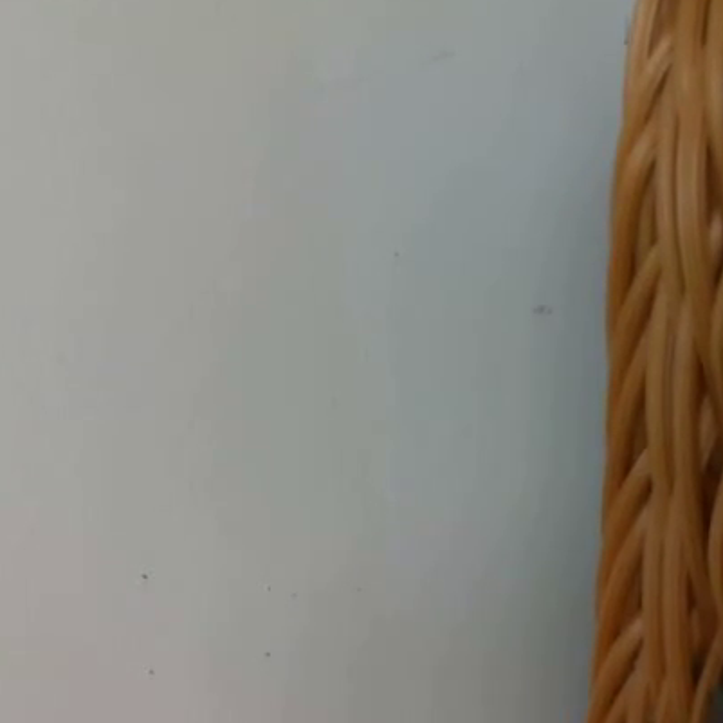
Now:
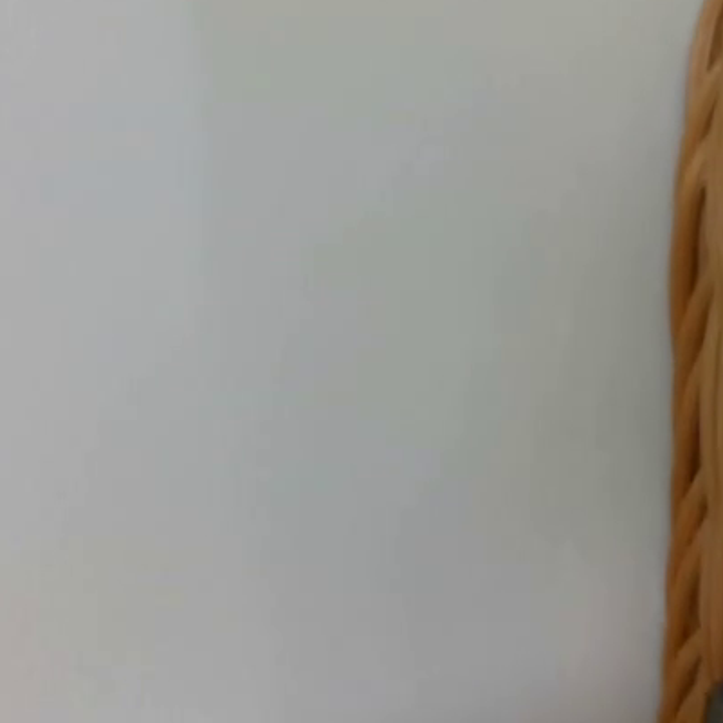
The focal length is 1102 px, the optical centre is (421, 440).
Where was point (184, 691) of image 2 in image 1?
out of view
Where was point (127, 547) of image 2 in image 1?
out of view
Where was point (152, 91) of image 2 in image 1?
out of view
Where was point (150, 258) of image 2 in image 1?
out of view
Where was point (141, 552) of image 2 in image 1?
out of view
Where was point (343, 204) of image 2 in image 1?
out of view
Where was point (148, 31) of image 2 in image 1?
out of view
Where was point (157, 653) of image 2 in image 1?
out of view
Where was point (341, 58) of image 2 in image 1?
out of view
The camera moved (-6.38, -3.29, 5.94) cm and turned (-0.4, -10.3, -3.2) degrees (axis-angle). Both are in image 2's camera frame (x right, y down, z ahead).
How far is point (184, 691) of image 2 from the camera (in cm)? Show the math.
Same point in image 1: out of view, so can't triangulate
Estimated depth ≈ 14.2 cm
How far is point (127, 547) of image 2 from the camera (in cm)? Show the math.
Same point in image 1: out of view, so can't triangulate
Estimated depth ≈ 13.6 cm
